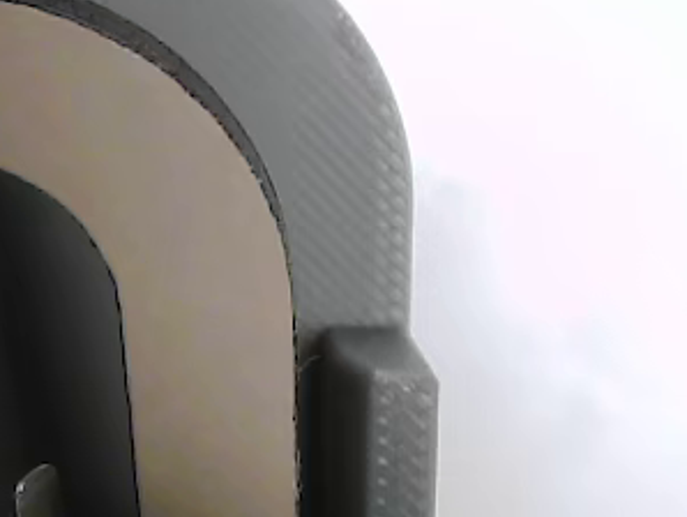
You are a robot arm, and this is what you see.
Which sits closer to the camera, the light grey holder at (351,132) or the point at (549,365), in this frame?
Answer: The light grey holder at (351,132)
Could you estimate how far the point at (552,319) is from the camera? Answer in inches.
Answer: 8.6in
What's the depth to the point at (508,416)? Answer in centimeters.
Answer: 22.0cm
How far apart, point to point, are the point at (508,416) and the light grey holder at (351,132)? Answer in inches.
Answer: 3.0in
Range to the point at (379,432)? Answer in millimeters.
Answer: 141mm
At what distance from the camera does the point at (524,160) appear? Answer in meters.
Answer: 0.216m
